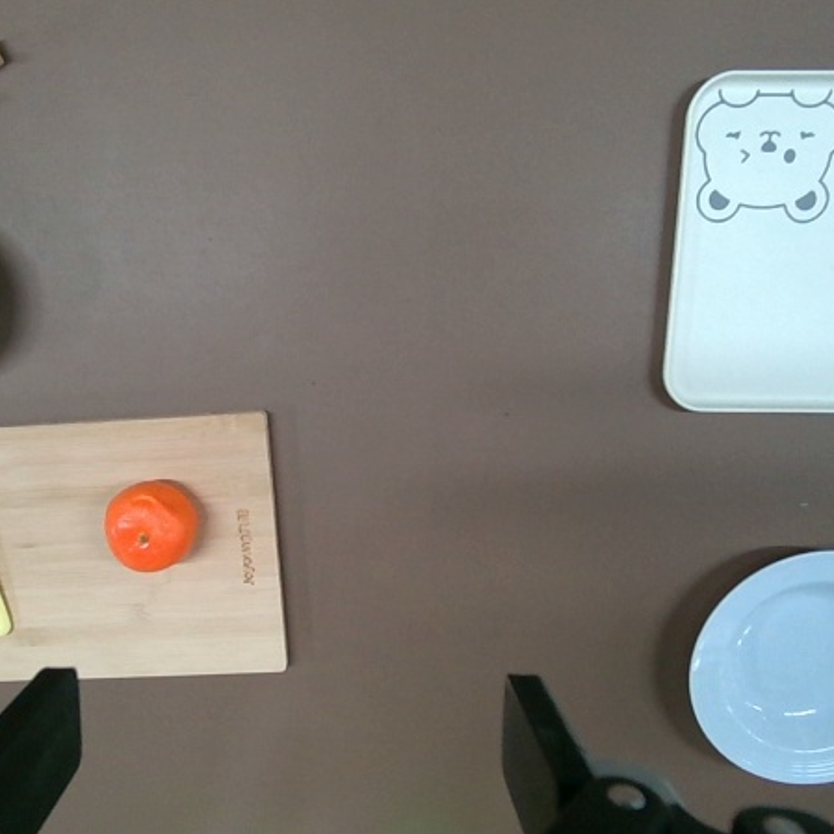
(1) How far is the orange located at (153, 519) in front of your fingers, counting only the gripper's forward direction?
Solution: 0.409 m
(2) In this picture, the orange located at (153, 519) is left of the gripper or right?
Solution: left
